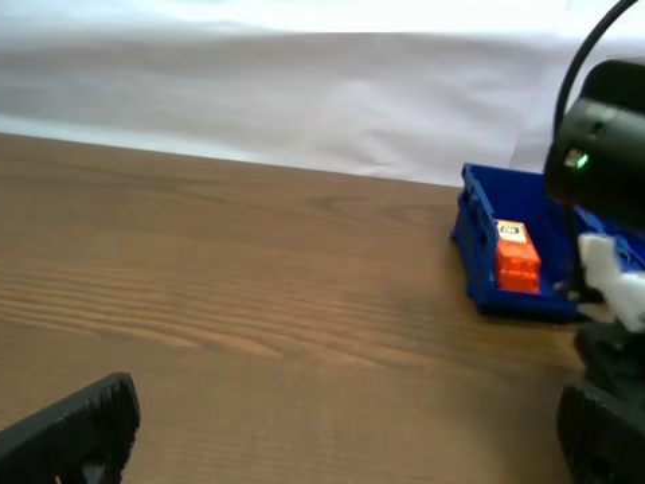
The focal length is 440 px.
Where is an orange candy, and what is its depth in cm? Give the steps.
Location: (518, 256)
Edges: (496, 255), (539, 257)
Apparent size = sqrt((539 - 496)^2 + (257 - 255)^2) = 43 px
True size ≈ 3.8 cm
Depth = focal length * true size / apparent size = 440 * 3.8 / 43 = 38.9 cm
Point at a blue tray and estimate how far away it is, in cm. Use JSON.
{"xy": [480, 235], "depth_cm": 40.7}
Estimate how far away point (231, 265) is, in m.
0.41
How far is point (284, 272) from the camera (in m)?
0.41
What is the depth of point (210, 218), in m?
0.48
